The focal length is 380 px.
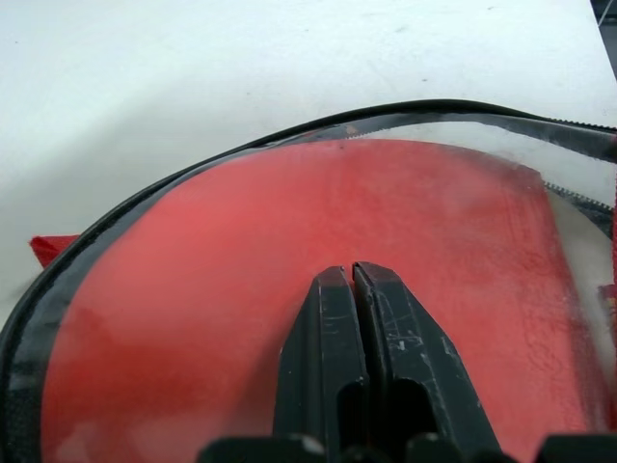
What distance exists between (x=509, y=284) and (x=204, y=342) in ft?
0.279

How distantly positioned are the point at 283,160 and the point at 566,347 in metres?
0.104

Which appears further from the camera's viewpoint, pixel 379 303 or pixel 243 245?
pixel 243 245

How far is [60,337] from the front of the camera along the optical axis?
105mm

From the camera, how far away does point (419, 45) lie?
224 mm

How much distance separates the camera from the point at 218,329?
0.338ft

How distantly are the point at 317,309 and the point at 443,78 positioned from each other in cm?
17.3

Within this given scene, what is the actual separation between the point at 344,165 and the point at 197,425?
0.094 m

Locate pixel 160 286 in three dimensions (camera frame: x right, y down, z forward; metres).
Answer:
(-0.044, 0.016, 0.112)

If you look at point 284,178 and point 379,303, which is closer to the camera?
point 379,303

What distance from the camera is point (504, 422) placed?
8.2 centimetres

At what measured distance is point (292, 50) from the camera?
232mm

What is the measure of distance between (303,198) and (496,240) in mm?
62

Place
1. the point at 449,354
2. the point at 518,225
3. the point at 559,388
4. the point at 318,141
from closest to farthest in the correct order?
the point at 449,354 → the point at 559,388 → the point at 518,225 → the point at 318,141

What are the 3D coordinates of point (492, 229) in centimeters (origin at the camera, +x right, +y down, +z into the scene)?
(5.6, -0.1, 11.5)

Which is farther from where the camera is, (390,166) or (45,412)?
(390,166)

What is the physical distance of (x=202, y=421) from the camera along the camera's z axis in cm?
9.0

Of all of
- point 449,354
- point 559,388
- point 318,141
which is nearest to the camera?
point 449,354

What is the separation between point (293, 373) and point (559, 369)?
0.221 ft

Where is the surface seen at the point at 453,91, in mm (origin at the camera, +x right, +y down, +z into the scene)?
(73, -73, 193)

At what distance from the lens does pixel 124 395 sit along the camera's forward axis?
9.6 centimetres

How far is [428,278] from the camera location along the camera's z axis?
0.351 ft

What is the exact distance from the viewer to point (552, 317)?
0.319 feet
